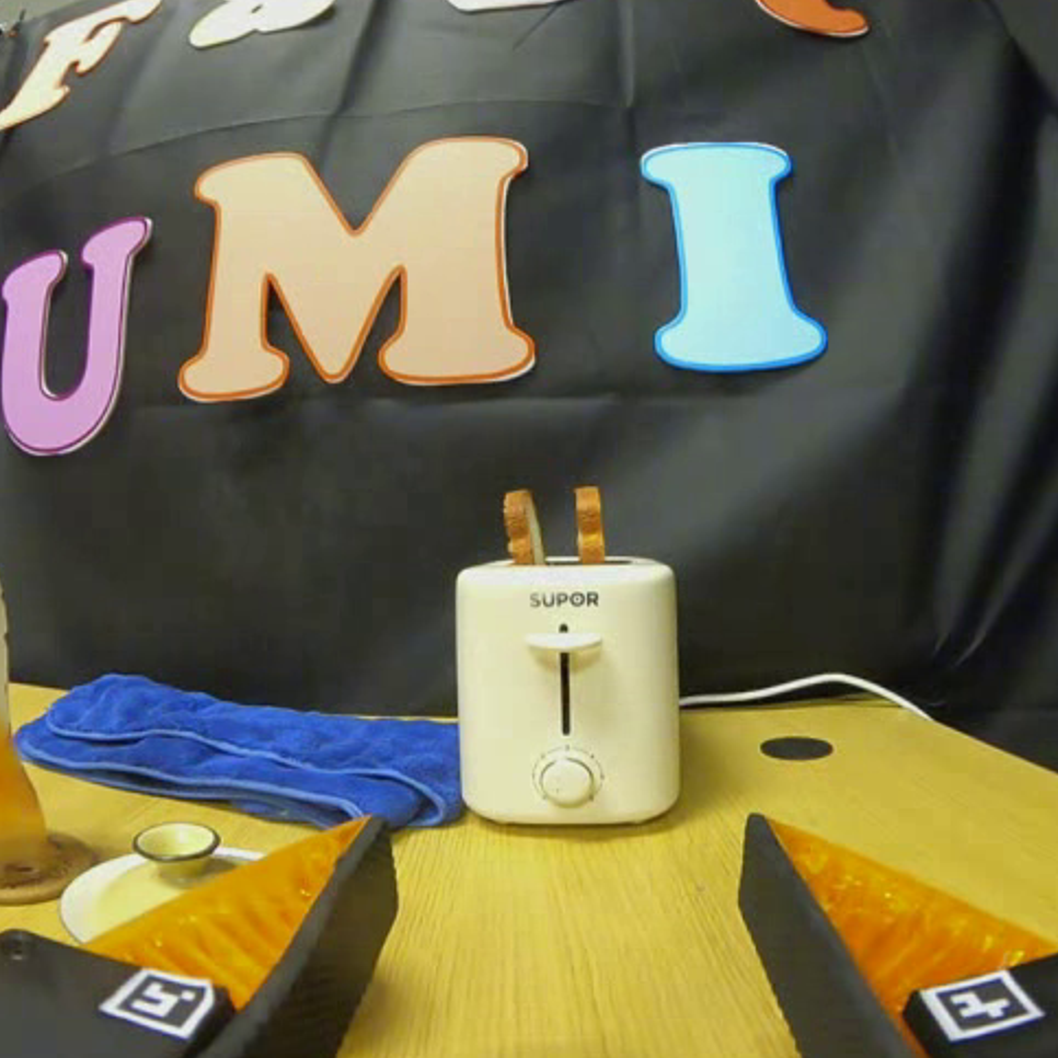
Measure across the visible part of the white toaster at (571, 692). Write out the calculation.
Real size ≈ 13.0 cm
Edge pixels: (458, 692), (677, 692)
Size in pixels = 677 - 458 = 219 px
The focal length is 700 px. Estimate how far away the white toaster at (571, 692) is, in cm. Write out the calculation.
Distance = focal length × real size / size in pixels = 700 × 13.0 / 219 = 41.6 cm
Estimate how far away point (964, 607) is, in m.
0.667
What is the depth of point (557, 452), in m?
0.750
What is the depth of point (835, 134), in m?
0.725
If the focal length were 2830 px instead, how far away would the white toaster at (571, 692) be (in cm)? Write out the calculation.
Distance = focal length × real size / size in pixels = 2830 × 13.0 / 219 = 168.0 cm
